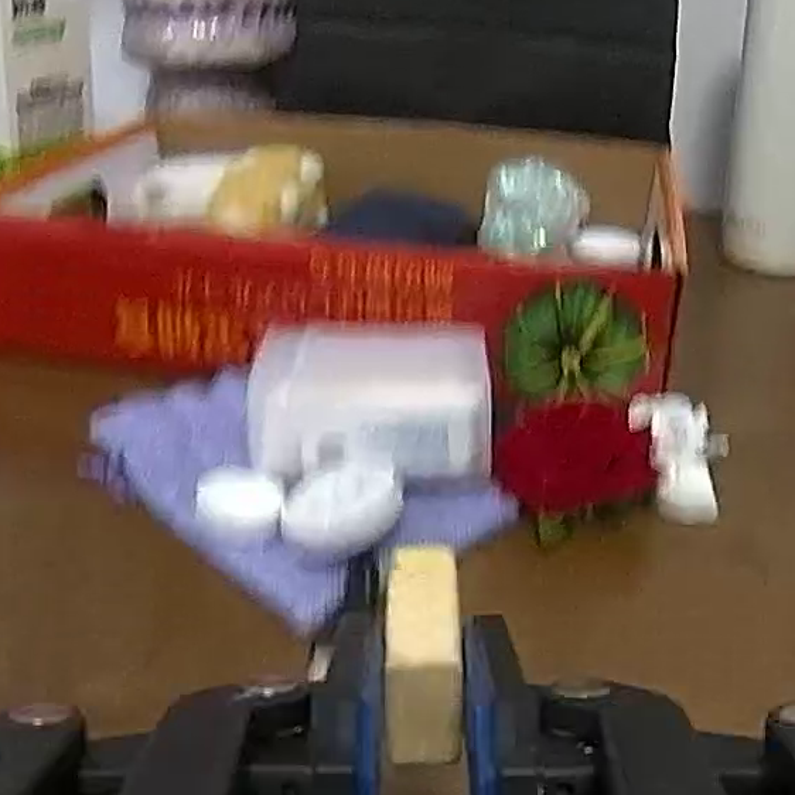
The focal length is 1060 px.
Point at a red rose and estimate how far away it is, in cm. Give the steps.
Pixel: (575, 454)
Opposite edges: (493, 467), (649, 449)
Apparent size = √((649 − 493)² + (467 − 449)²) = 157 px
Actual size ≈ 5.5 cm
Distance from the camera = focal length × actual size ÷ apparent size = 1060 × 5.5 ÷ 157 = 37.1 cm
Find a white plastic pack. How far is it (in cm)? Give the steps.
Pixel: (369, 412)
Opposite edges: (246, 403), (490, 403)
Apparent size = 490 − 246 = 244 px
Actual size ≈ 8.3 cm
Distance from the camera = focal length × actual size ÷ apparent size = 1060 × 8.3 ÷ 244 = 36.1 cm
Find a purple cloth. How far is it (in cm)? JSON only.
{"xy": [193, 461], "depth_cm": 37.9}
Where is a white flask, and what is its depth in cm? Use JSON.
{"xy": [790, 79], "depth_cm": 57.8}
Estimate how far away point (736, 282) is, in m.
0.613
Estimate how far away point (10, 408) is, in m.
0.429
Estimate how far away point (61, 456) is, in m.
0.395
